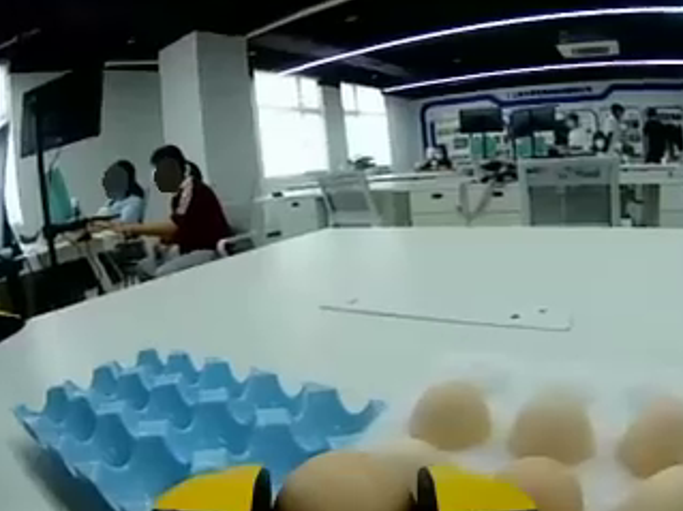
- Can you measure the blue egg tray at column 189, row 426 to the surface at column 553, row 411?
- 0.7 feet
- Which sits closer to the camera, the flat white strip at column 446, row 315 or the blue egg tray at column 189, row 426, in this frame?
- the blue egg tray
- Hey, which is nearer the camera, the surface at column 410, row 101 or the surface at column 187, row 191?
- the surface at column 187, row 191
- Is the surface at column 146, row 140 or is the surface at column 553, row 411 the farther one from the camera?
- the surface at column 146, row 140
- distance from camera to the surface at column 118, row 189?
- 8.6 feet
